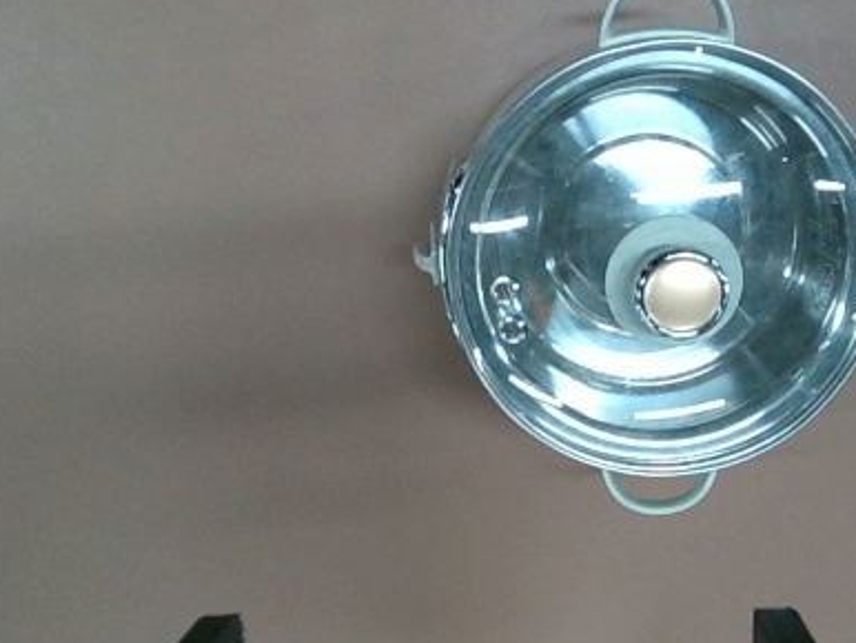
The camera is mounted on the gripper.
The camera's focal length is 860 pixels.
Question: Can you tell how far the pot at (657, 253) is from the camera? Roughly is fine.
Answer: ~0.41 meters

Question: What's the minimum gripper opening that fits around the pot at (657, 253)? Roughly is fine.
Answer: ~0.24 meters

